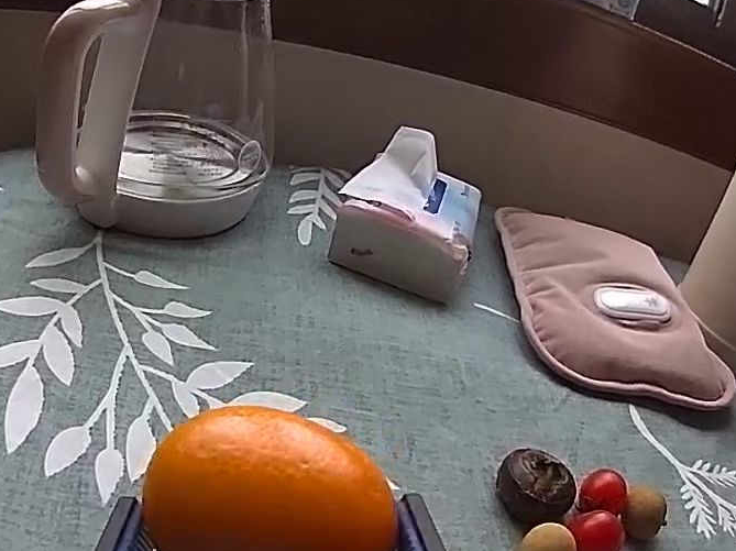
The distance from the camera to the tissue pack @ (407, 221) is 0.45 m.
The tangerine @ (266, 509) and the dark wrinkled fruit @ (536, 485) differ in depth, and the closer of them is the tangerine.
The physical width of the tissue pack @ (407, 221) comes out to 0.10 m.
